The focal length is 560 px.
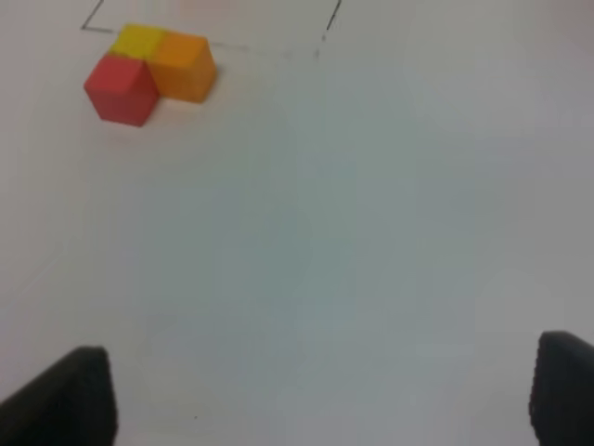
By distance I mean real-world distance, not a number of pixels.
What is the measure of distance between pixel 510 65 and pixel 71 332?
41.7cm

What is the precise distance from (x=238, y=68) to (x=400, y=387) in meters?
0.320

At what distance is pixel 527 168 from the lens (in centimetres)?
44.0

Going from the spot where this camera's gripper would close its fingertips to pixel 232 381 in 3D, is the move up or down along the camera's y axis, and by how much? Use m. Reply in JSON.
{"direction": "down", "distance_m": 0.070}

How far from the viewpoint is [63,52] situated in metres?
0.548

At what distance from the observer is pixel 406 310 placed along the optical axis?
380 mm

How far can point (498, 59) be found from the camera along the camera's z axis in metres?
0.506

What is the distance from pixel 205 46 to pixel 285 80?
0.075m

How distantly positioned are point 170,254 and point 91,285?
0.191 ft

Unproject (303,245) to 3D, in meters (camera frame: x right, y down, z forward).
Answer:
(0.004, 0.016, 0.413)

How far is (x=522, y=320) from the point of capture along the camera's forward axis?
372 millimetres

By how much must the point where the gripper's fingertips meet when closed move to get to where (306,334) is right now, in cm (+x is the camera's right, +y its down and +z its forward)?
(0.3, 4.3, 25.5)

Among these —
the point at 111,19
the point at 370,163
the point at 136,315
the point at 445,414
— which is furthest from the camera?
the point at 111,19

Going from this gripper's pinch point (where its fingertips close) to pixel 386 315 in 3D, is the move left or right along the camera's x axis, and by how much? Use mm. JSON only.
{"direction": "right", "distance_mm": 56}

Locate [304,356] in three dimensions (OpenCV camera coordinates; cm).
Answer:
(0.4, 8.6, 36.6)

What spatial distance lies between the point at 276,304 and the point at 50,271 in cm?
16.7

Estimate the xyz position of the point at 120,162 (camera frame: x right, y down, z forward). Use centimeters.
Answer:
(-14.7, -5.1, 46.8)

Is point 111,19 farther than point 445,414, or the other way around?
point 111,19

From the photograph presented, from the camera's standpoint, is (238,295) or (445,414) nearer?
(445,414)

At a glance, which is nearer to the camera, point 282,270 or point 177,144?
point 282,270

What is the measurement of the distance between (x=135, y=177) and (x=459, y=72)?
0.293 m

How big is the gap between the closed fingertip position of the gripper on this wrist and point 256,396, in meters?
0.248

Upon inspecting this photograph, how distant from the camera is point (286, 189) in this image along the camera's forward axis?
44.2cm

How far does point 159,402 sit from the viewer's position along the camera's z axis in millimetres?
355

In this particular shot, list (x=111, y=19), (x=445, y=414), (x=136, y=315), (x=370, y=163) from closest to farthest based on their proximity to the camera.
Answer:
1. (x=445, y=414)
2. (x=136, y=315)
3. (x=370, y=163)
4. (x=111, y=19)

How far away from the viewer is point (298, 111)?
19.20 inches

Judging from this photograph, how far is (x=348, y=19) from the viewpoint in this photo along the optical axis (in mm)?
549
